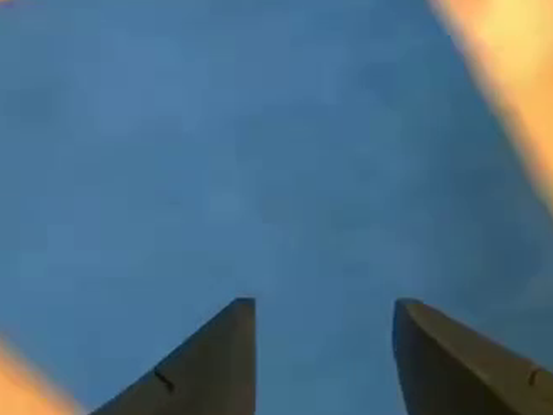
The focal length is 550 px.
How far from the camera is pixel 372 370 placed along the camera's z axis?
8.31 inches

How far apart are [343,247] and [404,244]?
0.03 m

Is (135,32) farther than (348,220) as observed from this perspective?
Yes

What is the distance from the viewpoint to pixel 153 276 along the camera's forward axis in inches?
9.28

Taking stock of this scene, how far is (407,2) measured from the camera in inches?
10.01

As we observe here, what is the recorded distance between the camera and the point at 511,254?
0.707ft

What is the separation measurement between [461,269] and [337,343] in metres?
0.06

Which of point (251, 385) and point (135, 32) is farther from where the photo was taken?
point (135, 32)

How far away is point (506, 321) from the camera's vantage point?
0.21 metres

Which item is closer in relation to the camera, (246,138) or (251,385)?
(251,385)

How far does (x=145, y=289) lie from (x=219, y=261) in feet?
0.11

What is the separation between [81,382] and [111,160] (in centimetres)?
9.9

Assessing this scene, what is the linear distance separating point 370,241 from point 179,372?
16.3 centimetres

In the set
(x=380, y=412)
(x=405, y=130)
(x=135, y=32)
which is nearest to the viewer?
(x=380, y=412)

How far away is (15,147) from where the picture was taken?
265mm

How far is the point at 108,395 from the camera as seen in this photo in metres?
0.22

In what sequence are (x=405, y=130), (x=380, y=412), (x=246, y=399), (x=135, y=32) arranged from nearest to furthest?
(x=246, y=399)
(x=380, y=412)
(x=405, y=130)
(x=135, y=32)

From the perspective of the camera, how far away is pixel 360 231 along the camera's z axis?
0.23 m

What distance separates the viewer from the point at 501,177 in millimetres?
225

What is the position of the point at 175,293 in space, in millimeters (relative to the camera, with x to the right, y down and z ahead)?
(-43, 36, 232)

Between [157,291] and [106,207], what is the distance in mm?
46

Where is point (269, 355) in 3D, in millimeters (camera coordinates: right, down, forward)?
(-3, 60, 219)

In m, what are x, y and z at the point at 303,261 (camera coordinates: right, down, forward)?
(0.011, 0.022, 0.228)
